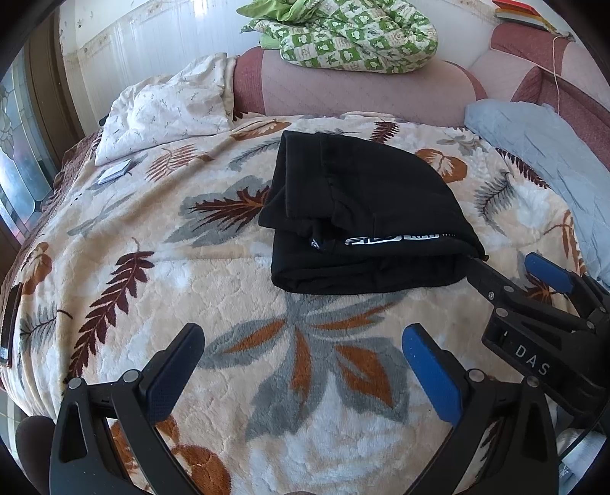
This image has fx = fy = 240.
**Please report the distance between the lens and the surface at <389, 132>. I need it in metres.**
About 0.419 meters from the camera.

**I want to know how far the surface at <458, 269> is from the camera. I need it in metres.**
The depth is 0.182 meters.

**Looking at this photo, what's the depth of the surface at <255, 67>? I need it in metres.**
Roughly 0.455 meters from the viewpoint.

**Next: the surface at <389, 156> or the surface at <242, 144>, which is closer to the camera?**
Should be the surface at <389, 156>.

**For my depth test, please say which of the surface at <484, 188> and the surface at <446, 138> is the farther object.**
The surface at <446, 138> sits farther back.

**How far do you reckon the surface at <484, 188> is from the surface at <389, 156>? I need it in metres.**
About 0.223 meters.

